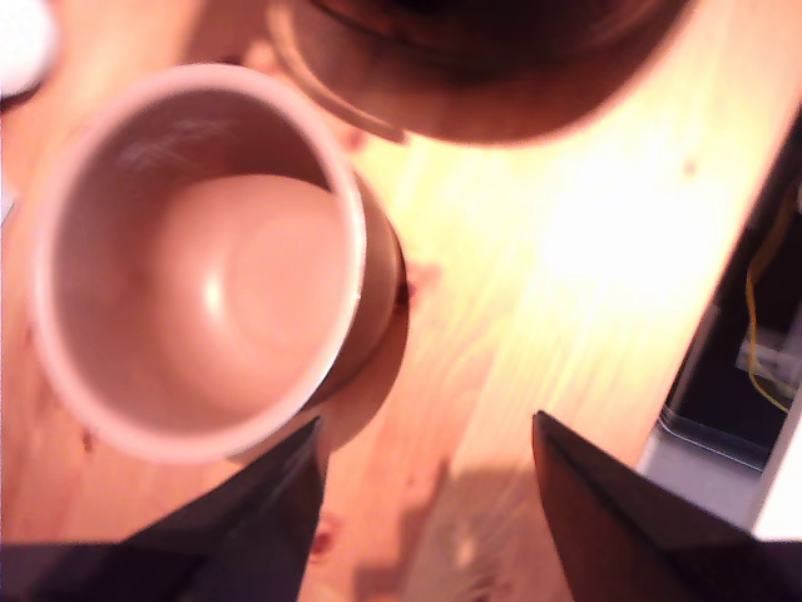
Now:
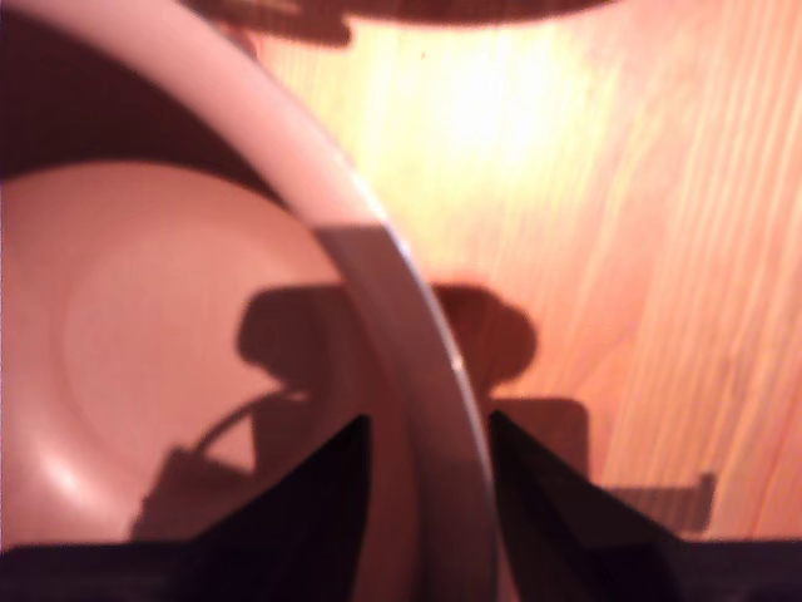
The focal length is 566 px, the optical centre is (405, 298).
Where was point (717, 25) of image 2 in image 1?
[579, 167]
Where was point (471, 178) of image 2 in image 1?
[443, 217]
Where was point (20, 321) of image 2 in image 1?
[216, 235]
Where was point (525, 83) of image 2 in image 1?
[479, 177]
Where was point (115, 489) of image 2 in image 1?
[228, 331]
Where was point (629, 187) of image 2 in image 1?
[519, 238]
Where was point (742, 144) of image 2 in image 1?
[581, 228]
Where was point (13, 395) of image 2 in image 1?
[200, 268]
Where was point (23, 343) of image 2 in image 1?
[214, 245]
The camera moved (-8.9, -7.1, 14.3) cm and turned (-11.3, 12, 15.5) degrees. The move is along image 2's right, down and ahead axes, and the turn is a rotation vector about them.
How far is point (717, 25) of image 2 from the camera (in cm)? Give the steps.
Match in image 1: (579, 167)
Lens distortion: small
Corrected for the turn = (579, 167) rotated by (11.3, -12, -15.5) degrees = (407, 22)
Disparity in x = 407 - 717 = -310 px
Pixels from centre = 407 - 405 = 2 px
Depth = (focal length * move right - pixels from centre * move ahead) / disparity = (566 * (-8.9) - 2 * 14.3) / (-310) = (-5037.4 - 28.6) / (-310) = -5066 / (-310) = 16.3 cm
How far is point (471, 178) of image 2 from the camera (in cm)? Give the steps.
Match in image 1: (443, 217)
Lens distortion: small
Corrected for the turn = (443, 217) rotated by (11.3, -12, -15.5) degrees = (283, 106)
Disparity in x = 283 - 471 = -188 px
Pixels from centre = 283 - 405 = -122 px
Depth = (focal length * move right - pixels from centre * move ahead) / disparity = (566 * (-8.9) - (-122) * 14.3) / (-188) = (-5037.4 - (-1744.6)) / (-188) = -3292.8 / (-188) = 17.5 cm
